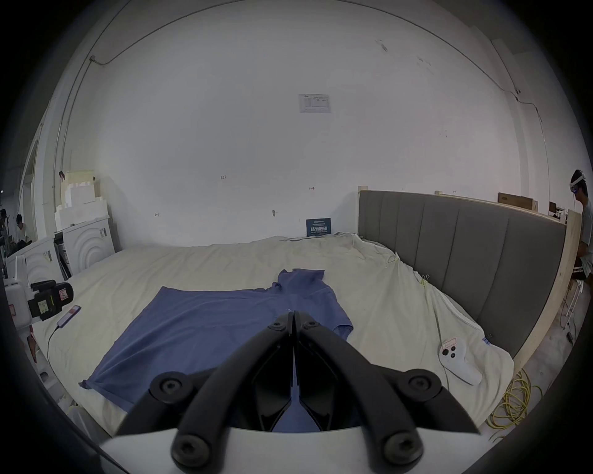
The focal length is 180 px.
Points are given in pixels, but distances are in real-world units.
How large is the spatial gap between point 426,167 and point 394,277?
4.098ft

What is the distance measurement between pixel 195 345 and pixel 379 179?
140.1 cm

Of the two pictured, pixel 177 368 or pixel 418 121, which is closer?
pixel 177 368

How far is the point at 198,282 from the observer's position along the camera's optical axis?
2.034ft

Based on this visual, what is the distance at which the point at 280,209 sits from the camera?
119.9 cm

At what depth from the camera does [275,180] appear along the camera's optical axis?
114.4cm

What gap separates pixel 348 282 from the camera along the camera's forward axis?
22.22 inches

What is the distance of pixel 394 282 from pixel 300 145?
1014 mm

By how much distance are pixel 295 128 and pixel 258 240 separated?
83.5 cm

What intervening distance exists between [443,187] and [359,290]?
1519mm

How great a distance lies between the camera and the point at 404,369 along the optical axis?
23.6cm

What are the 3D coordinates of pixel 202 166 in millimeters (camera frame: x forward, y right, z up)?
(1077, -676, 511)

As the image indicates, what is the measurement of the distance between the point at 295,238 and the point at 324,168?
1.727ft

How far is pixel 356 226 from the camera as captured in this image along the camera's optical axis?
1.26m

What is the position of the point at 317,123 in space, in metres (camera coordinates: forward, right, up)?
(1.053, 0.144, 0.793)

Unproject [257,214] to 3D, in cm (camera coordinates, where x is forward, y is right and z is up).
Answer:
(119.7, -27.4, 16.0)

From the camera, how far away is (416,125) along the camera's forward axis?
3.470ft

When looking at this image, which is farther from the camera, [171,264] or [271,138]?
[271,138]

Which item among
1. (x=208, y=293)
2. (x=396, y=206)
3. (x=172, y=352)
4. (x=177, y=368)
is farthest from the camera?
(x=396, y=206)

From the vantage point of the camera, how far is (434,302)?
36.6 centimetres

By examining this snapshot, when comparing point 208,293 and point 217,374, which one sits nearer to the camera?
point 217,374

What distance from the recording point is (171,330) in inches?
14.03

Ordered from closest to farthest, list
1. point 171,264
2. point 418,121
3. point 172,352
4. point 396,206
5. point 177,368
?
point 177,368 → point 172,352 → point 396,206 → point 171,264 → point 418,121
